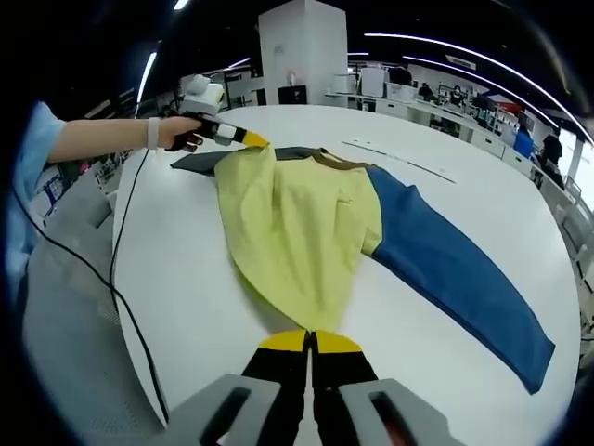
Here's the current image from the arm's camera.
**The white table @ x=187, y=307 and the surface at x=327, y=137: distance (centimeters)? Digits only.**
51.3

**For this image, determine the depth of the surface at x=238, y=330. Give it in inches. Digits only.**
5.8

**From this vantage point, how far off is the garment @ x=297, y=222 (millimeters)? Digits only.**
192

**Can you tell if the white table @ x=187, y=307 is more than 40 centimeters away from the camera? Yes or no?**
no

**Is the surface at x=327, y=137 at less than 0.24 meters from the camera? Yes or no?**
no

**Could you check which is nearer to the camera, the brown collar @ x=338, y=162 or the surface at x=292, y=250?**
surface at x=292, y=250

